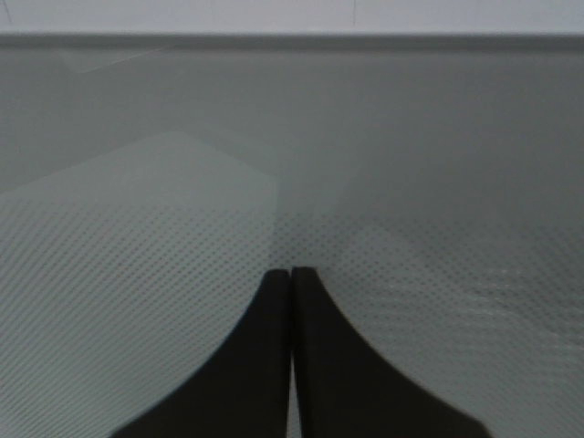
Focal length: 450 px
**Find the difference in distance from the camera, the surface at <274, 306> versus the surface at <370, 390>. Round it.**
1 inch.

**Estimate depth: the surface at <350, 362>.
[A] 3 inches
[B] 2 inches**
[A]

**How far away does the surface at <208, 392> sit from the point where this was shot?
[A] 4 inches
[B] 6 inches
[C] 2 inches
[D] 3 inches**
[D]

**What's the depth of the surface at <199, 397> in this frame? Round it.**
3 inches.

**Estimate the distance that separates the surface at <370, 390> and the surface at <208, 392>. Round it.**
1 inch.

